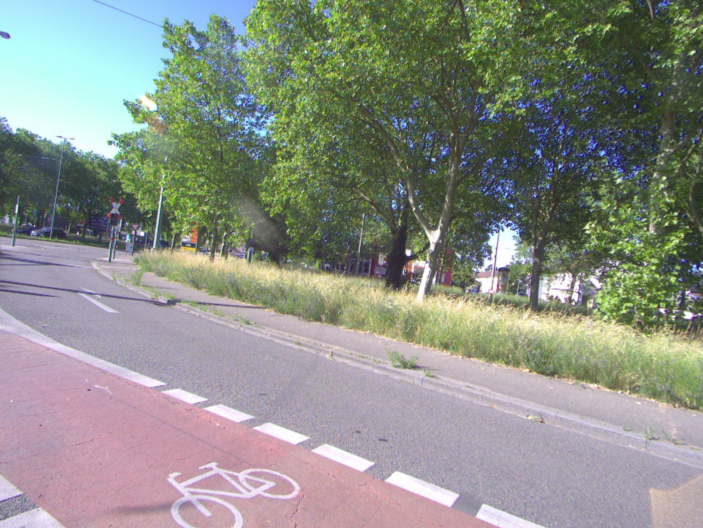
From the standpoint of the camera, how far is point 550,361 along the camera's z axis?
8.07 metres

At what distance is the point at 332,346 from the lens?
867cm

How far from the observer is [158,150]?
2259 cm

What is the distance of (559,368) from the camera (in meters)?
7.93

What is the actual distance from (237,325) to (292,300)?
8.01 feet

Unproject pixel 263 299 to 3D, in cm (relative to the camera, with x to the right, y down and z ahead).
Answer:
(-272, 107, 1334)

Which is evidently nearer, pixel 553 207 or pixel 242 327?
pixel 242 327

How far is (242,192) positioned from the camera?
24899mm

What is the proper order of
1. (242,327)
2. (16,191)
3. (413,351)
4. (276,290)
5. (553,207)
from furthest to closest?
(16,191) → (553,207) → (276,290) → (242,327) → (413,351)

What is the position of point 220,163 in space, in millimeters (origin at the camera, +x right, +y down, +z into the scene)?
(-8200, -6049, 27268)

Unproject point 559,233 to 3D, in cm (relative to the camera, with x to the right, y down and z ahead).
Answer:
(1400, -194, 2914)

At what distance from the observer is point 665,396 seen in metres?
6.92

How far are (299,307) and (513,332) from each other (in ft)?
20.1

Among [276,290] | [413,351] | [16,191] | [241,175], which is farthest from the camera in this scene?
[16,191]

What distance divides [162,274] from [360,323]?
43.0 ft

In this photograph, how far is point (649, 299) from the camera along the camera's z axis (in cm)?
1194

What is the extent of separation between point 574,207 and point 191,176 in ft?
88.6

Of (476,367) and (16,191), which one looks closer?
(476,367)

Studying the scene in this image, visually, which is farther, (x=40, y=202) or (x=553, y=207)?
(x=40, y=202)

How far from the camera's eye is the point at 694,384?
6.84m

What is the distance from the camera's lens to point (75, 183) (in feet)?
261

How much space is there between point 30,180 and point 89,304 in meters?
76.0

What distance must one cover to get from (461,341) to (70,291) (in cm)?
1102
